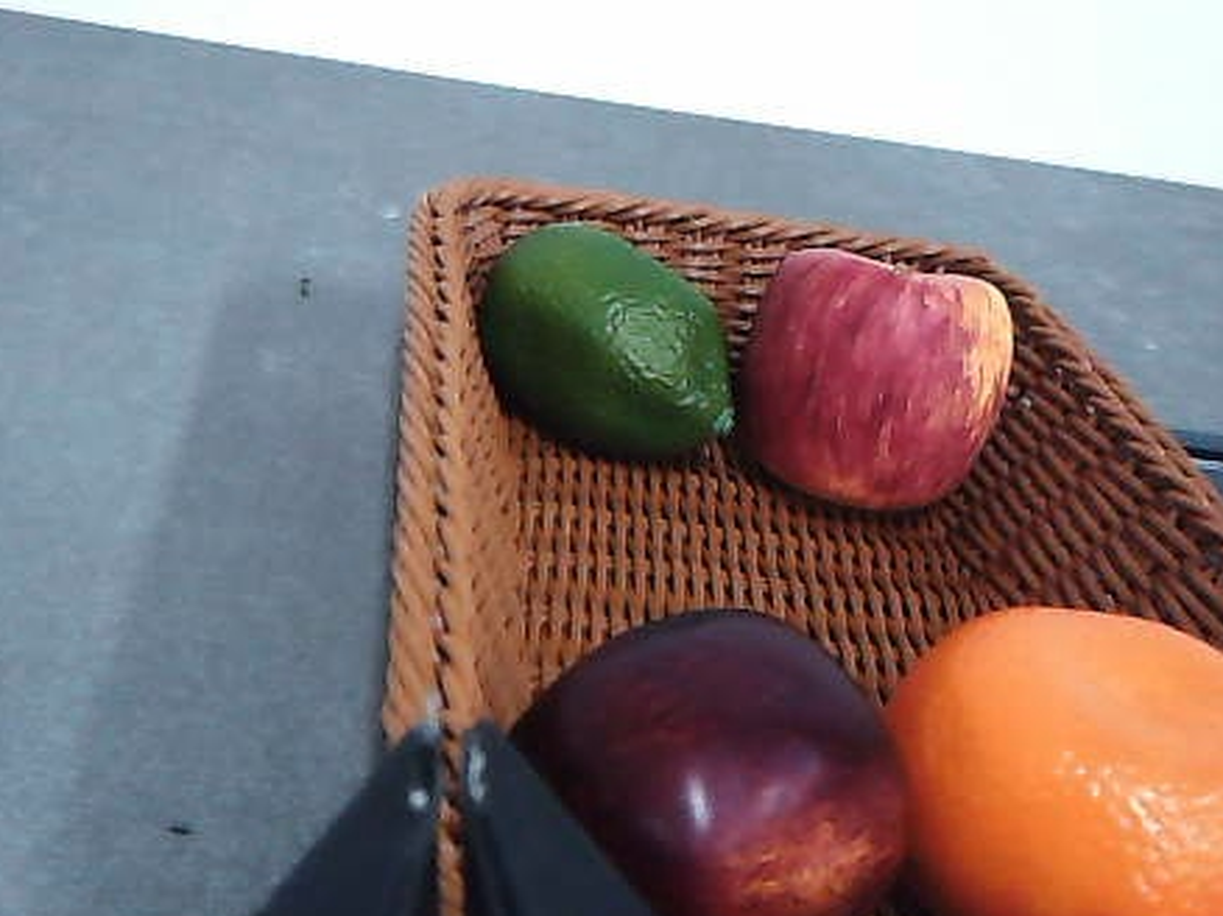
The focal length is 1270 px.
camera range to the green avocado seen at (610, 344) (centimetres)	35
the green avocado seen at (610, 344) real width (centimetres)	6
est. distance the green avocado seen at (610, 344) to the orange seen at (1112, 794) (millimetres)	176
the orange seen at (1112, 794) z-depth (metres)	0.21
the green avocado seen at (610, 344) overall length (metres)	0.08
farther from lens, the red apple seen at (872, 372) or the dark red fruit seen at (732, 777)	red apple
